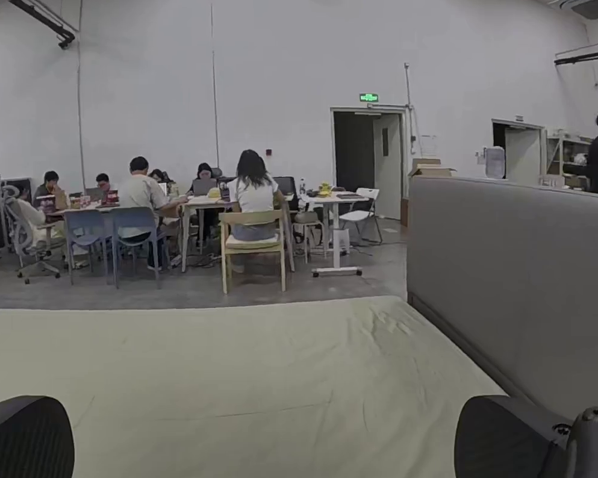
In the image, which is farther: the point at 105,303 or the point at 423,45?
the point at 423,45

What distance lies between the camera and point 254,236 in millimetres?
2952

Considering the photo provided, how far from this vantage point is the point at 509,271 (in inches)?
30.19

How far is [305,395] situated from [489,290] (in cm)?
56.5

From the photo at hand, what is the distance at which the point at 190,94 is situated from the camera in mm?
5425

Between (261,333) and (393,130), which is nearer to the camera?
(261,333)

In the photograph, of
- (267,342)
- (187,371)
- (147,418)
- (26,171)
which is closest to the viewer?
(147,418)

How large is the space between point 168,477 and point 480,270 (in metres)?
0.915

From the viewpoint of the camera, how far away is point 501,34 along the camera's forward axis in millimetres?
6132

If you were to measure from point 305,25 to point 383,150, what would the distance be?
2.908 m

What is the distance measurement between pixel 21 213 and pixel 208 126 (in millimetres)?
3480

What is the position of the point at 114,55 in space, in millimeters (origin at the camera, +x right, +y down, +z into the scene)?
(-3253, -3372, 5025)

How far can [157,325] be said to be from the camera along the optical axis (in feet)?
3.886

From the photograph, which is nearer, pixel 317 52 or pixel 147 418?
pixel 147 418

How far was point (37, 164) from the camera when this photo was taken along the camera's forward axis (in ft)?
16.825

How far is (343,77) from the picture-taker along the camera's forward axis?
5.813 meters

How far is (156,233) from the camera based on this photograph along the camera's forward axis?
3059mm

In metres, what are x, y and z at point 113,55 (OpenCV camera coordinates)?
(-3.277, -3.375, 5.021)

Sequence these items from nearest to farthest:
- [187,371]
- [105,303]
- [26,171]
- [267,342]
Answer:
1. [187,371]
2. [267,342]
3. [105,303]
4. [26,171]

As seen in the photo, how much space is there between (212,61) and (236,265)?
387.7 cm

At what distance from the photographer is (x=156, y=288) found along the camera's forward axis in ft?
10.085

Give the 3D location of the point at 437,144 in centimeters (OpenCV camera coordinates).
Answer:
(277.6, -186.3, 635.2)

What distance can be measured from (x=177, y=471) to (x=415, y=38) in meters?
7.395
